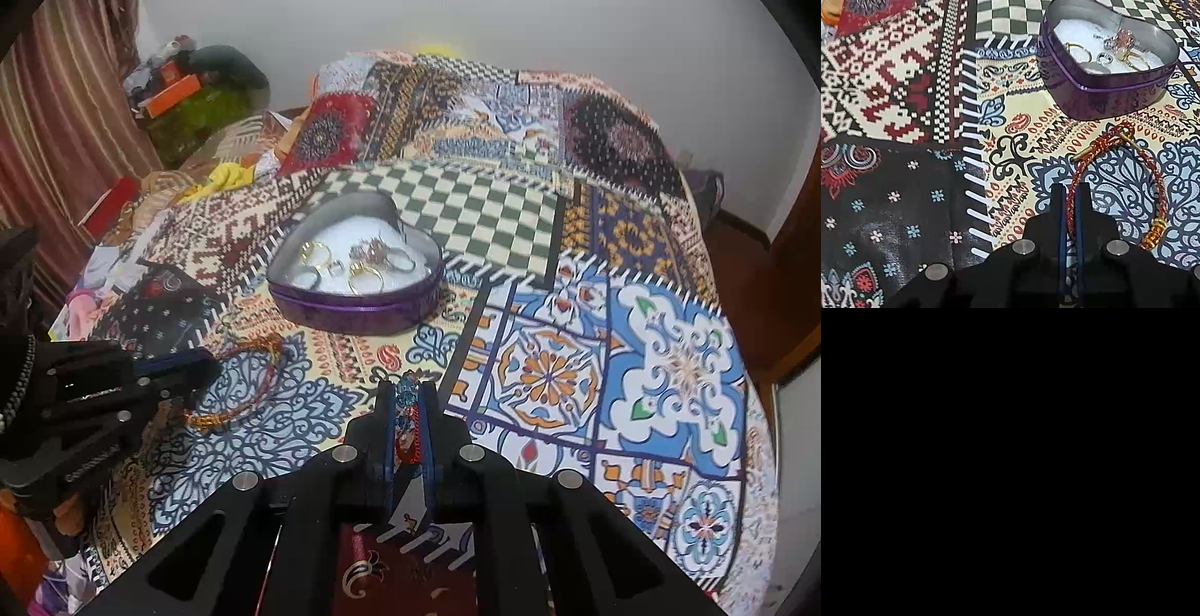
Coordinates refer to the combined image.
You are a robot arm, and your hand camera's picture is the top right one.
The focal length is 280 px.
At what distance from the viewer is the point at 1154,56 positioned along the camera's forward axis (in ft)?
0.559

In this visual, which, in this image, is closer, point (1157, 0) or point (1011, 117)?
point (1011, 117)

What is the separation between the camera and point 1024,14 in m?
0.217

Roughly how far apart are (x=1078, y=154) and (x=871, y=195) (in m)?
0.111

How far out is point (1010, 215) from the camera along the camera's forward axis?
13.7cm

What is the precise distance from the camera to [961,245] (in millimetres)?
128

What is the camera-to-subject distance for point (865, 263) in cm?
11.4

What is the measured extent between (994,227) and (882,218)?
56 millimetres

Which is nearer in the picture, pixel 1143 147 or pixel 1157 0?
pixel 1143 147

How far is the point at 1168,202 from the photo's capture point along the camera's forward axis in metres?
0.126

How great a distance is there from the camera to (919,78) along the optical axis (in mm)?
193

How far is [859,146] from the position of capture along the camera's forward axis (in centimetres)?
15.0

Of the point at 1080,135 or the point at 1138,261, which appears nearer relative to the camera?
the point at 1138,261

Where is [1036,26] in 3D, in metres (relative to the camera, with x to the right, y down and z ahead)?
(0.019, -0.106, 0.217)

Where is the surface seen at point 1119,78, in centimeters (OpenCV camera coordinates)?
(5.8, -4.0, 13.8)

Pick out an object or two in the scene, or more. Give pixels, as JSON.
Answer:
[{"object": "red-and-gold cord bracelet", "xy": [1108, 178]}]

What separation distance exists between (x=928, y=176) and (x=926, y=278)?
0.080 meters

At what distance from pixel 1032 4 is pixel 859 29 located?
0.523 feet
